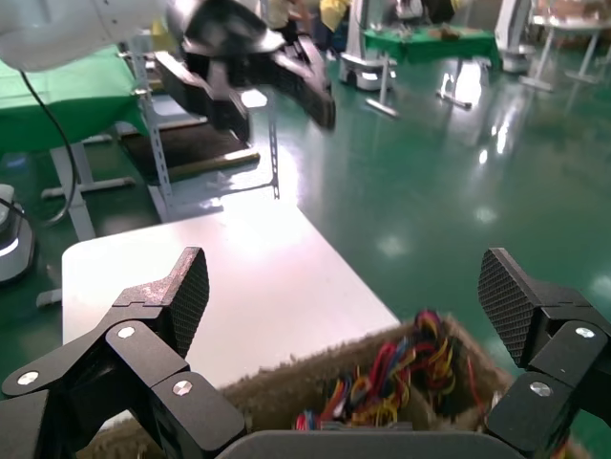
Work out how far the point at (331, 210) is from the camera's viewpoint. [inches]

Around 100.9 inches

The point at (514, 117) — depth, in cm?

Around 381.3 centimetres

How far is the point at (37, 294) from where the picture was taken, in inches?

Around 75.7 inches

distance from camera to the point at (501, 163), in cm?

Around 305.1 centimetres

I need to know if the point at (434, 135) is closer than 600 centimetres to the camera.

Yes

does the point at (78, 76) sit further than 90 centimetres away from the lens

Yes

